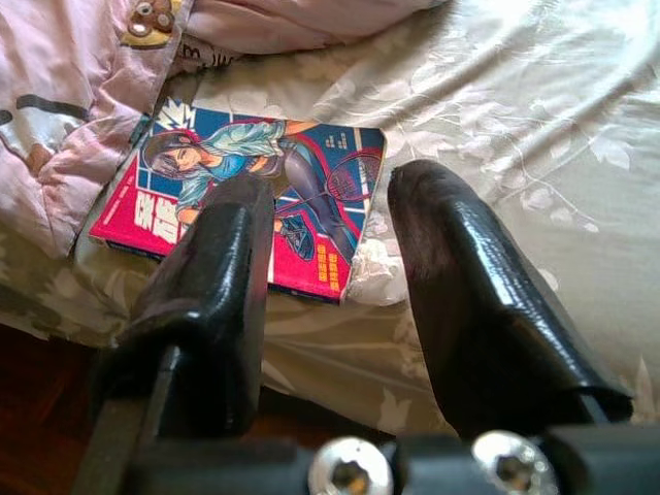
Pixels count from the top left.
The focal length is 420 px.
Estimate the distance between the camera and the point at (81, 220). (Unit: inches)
12.6
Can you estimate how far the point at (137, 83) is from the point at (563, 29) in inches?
17.3
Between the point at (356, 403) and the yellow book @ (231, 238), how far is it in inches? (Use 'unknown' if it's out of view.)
unknown
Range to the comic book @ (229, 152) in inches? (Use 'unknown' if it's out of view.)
13.6
